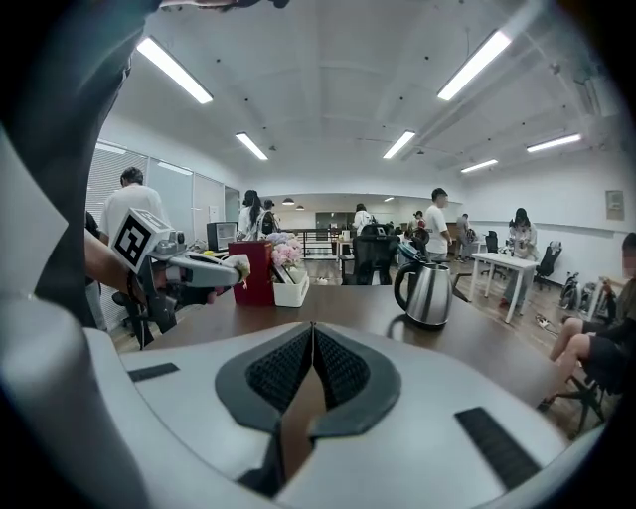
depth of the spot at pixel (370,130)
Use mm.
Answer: The camera is 3189 millimeters from the spot at pixel (370,130).
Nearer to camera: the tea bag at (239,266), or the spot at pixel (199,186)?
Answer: The tea bag at (239,266), by the look of it.
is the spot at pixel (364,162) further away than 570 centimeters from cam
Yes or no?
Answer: no
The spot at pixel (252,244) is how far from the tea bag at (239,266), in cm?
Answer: About 39 centimeters, straight-line.
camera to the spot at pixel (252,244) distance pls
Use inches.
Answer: The depth is 23 inches.
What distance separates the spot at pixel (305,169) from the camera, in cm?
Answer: Depth: 439 centimeters.
